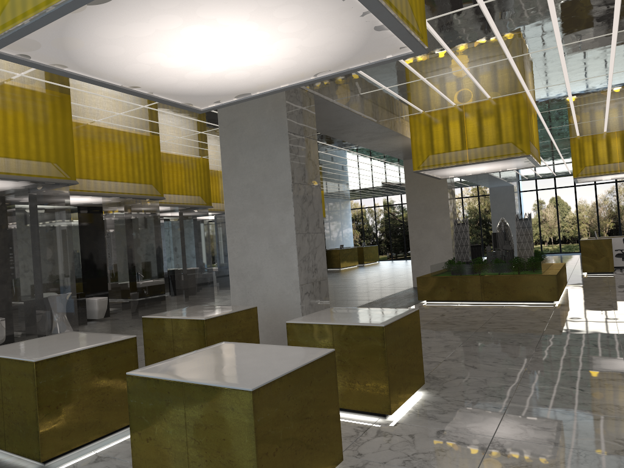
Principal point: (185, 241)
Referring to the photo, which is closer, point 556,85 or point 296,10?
point 296,10

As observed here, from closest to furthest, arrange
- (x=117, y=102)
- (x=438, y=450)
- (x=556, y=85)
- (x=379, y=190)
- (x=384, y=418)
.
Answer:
(x=438, y=450), (x=384, y=418), (x=117, y=102), (x=556, y=85), (x=379, y=190)

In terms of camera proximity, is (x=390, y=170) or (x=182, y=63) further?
(x=390, y=170)

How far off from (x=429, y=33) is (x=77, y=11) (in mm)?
7950

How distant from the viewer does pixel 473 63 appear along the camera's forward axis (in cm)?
1157

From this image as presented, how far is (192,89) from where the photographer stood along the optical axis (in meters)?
6.38

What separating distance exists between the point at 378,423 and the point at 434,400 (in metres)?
1.24

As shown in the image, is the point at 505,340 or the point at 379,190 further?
the point at 379,190

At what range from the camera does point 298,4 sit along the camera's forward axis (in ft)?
14.1

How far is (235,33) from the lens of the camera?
4788 millimetres

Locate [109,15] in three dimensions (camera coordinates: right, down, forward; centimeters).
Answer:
(-62, -186, 427)

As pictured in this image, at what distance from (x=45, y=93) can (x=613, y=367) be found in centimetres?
1132

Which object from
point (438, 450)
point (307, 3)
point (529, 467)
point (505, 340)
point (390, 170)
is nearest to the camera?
point (307, 3)

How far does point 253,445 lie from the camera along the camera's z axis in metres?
3.76

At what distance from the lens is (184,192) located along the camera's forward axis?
20052 mm

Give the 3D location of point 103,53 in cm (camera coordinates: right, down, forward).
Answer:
(-80, -183, 507)

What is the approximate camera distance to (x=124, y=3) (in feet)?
13.4

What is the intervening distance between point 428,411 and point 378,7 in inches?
187

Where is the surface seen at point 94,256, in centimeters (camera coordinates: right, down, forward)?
(-319, 50, 1814)

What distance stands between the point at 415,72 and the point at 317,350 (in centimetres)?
960

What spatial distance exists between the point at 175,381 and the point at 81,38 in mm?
3107

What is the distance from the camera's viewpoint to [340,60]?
5710 mm

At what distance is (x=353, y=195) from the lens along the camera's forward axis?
4481cm
